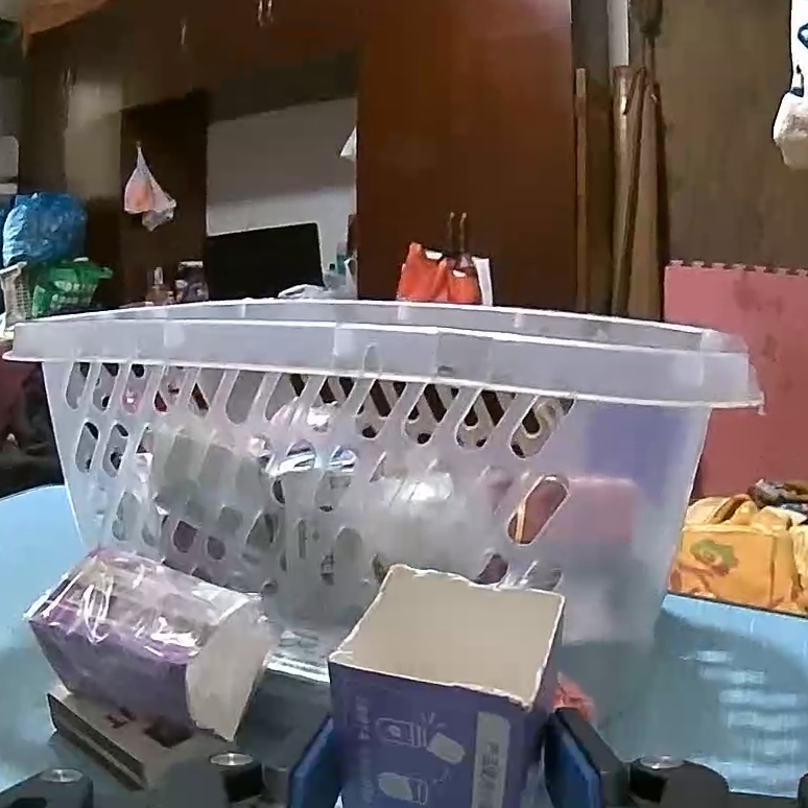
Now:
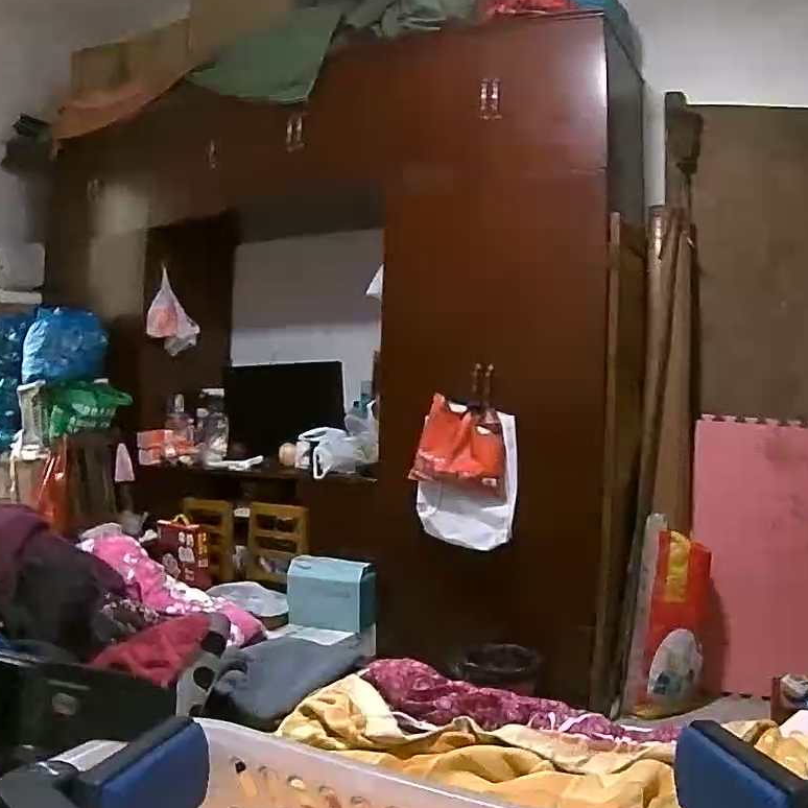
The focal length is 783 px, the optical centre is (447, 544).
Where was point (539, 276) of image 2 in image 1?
[508, 128]
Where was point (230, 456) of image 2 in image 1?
hidden
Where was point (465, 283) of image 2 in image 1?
[436, 138]
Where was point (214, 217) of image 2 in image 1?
[186, 96]
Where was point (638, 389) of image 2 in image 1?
[607, 235]
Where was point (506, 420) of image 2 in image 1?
[481, 263]
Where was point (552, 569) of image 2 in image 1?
hidden
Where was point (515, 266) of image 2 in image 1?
[484, 120]
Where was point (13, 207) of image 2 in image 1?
out of view
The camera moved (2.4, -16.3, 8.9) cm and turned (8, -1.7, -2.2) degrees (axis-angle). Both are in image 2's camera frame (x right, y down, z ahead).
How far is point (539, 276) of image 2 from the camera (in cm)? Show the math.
Same point in image 1: (508, 128)
Lens distortion: too large to triangulate
Depth ≈ 231.1 cm
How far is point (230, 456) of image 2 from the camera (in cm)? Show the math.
Same point in image 1: hidden, so can't triangulate
Depth ≈ 307.5 cm
